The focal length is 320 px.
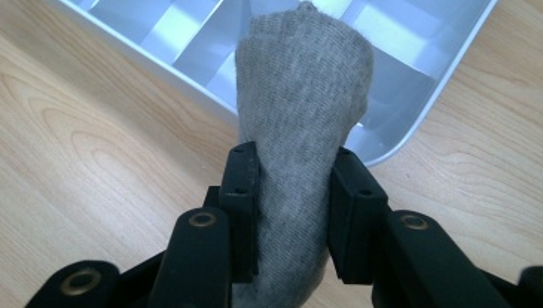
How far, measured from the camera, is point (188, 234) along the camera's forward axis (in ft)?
0.211

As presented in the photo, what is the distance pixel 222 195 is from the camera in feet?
0.241

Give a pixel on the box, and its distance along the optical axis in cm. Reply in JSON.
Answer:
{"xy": [394, 140], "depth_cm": 15.7}

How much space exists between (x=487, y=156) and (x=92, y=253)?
27.8 cm

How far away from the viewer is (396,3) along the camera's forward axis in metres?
0.241

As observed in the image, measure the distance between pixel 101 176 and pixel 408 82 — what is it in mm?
210

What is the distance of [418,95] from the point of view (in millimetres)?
175

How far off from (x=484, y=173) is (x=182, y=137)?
0.209m

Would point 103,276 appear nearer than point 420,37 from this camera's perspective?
Yes

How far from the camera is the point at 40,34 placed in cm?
24.6

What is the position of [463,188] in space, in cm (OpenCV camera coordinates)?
(12.9, 2.3, 22.0)

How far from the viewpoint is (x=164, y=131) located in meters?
0.230

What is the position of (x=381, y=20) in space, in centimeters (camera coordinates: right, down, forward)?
(8.1, -9.8, 24.0)

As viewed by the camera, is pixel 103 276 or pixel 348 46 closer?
pixel 103 276

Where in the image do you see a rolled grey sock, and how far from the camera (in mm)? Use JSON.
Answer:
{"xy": [301, 122], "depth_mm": 85}

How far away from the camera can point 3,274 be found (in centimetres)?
21.4

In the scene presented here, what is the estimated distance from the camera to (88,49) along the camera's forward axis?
0.242 m

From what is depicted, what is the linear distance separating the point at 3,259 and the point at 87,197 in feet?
0.231

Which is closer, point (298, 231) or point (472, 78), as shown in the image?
point (298, 231)
